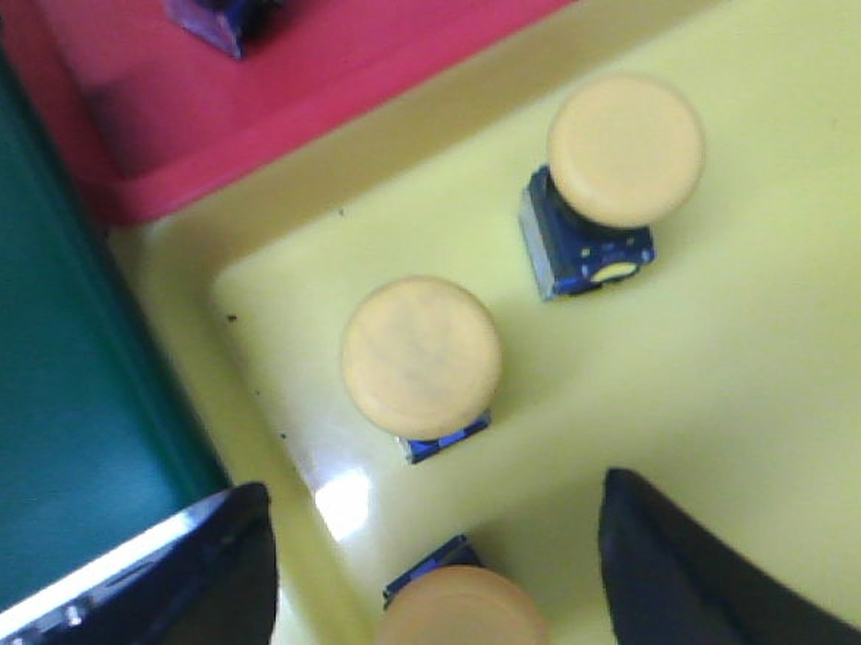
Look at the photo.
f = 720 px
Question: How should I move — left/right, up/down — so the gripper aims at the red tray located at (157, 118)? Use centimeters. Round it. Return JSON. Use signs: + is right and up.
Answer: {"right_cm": -10, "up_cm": 5}

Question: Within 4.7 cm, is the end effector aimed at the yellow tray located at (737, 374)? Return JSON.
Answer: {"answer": false}

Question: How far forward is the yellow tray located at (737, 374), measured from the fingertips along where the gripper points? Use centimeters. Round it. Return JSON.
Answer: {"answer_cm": 13}

